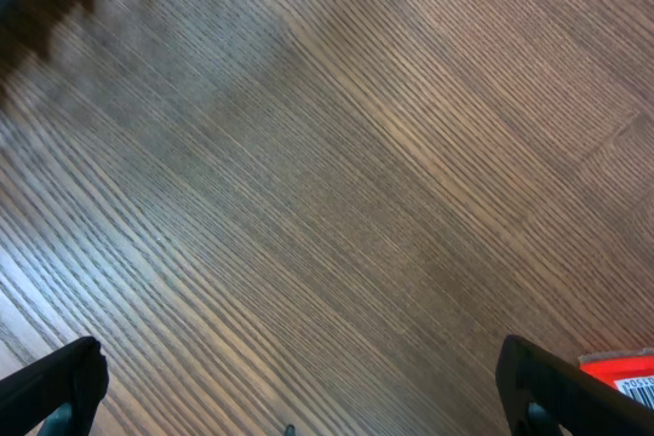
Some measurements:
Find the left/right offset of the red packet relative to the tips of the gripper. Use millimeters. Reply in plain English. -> Close to 181 mm right.
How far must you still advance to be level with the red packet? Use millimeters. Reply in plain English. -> 78 mm in the pointing direction.
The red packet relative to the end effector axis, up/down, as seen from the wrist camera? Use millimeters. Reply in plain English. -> It's 91 mm down.
